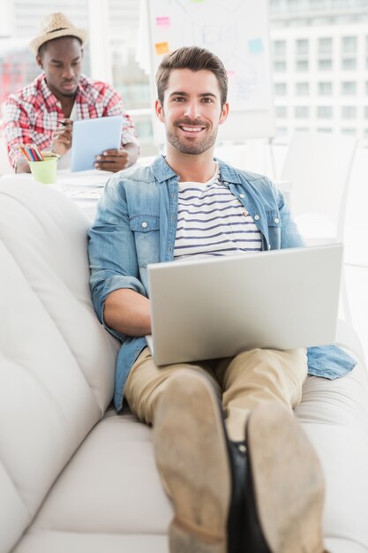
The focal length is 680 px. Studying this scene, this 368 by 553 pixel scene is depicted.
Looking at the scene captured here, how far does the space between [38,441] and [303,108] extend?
3.88m

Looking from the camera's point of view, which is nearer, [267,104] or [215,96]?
[215,96]

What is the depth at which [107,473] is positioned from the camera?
1246 millimetres

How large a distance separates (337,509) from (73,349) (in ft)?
2.08

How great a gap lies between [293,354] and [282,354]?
5 cm

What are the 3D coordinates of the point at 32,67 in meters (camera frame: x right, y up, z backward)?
(-1.01, 1.39, -4.49)

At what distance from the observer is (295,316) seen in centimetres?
135

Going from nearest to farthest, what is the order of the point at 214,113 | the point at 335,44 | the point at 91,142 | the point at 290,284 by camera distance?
the point at 290,284 < the point at 214,113 < the point at 91,142 < the point at 335,44

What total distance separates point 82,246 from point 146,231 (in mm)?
169

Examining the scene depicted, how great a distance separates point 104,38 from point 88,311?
343cm

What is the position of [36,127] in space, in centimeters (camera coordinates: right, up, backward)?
(-72, 72, -329)

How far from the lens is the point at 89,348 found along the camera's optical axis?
1.50m

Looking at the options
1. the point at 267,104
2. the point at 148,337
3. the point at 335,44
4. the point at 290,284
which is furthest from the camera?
the point at 335,44

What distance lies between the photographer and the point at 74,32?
3.14m

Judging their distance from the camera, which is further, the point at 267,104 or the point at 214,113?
the point at 267,104

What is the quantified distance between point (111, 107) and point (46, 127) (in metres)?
0.34

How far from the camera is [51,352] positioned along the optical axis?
135 cm

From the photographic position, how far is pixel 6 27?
444cm

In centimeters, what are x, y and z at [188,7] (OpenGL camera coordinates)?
(2, 142, -357)

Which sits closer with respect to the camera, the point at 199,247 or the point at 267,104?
the point at 199,247

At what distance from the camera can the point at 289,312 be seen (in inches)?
52.5

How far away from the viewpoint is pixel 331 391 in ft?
5.08

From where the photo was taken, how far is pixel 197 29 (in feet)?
11.8
